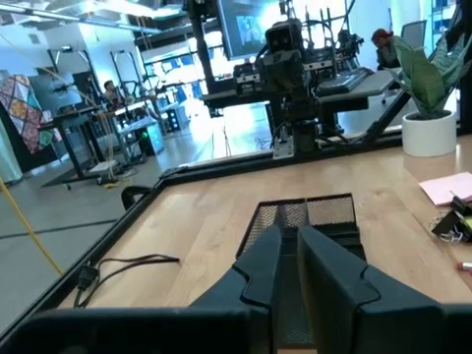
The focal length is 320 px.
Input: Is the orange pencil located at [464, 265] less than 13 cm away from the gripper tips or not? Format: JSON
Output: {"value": false}
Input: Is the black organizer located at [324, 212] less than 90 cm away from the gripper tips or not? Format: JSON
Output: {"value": true}
